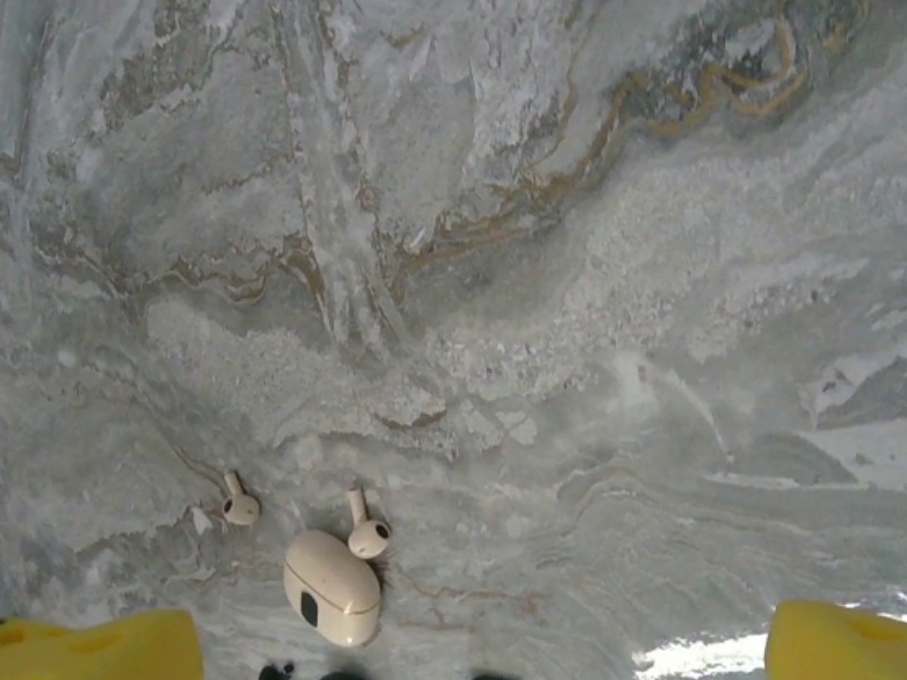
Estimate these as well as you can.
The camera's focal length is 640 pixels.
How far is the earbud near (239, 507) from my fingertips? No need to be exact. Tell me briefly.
Roughly 27 cm.
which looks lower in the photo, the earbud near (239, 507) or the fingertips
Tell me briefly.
The fingertips are lower in the photo.
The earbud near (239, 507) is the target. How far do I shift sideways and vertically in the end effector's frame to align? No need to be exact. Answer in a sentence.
Move 12 cm to the left and 12 cm down.
